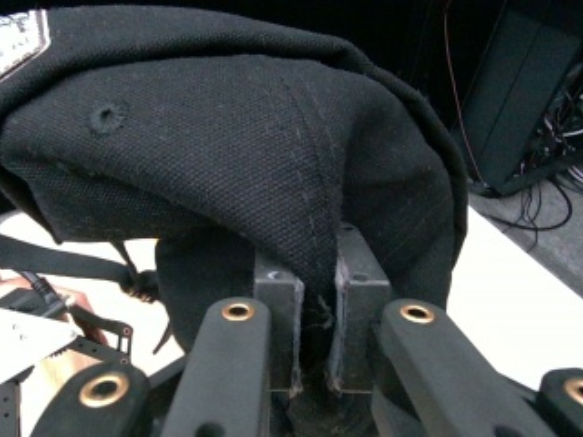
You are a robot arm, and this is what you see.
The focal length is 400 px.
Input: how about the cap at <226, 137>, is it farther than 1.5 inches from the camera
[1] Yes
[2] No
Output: [1] Yes
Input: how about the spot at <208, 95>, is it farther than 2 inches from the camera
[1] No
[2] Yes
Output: [2] Yes
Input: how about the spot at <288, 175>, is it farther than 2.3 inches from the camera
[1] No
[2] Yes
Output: [2] Yes
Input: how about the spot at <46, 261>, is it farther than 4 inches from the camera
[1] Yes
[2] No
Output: [1] Yes
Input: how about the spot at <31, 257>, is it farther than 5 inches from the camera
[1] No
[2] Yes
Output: [2] Yes
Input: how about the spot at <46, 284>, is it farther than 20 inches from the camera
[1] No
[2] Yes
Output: [1] No
